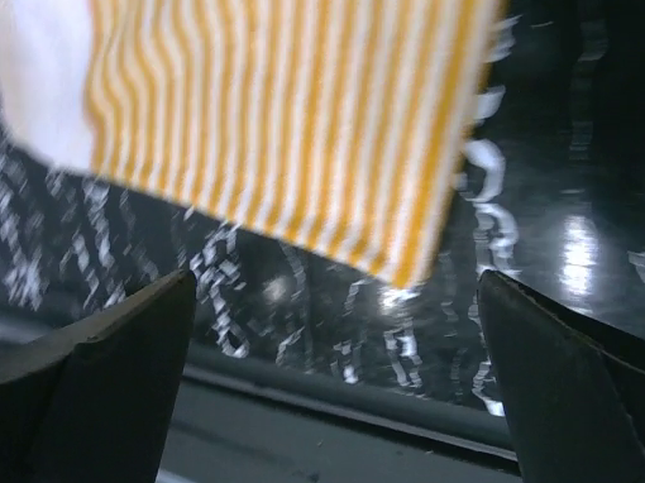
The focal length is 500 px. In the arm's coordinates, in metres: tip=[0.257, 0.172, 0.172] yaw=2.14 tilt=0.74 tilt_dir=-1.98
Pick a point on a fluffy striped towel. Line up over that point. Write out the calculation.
Fluffy striped towel: at (278, 87)
Where the gripper would land: (465, 182)
Offset right in the image ~ -0.111 m
Offset up in the image ~ 0.053 m
Image right, in the arm's axes = (cos(yaw), sin(yaw)) = (cos(2.14), sin(2.14)) = (-0.539, 0.842)
Image up, in the arm's axes = (-sin(yaw), cos(yaw)) = (-0.842, -0.539)
Move = offset right * image right + offset up * image up = -0.111 * (-0.539, 0.842) + 0.053 * (-0.842, -0.539) = (0.015, -0.122) m
New position = tip + move = (0.257, 0.172) + (0.015, -0.122) = (0.272, 0.050) m
Length of the move = sqrt(0.015**2 + (-0.122)**2) = 0.123 m
Already lined up (within 0.02 m)? 0.123 >= 0.02, so no
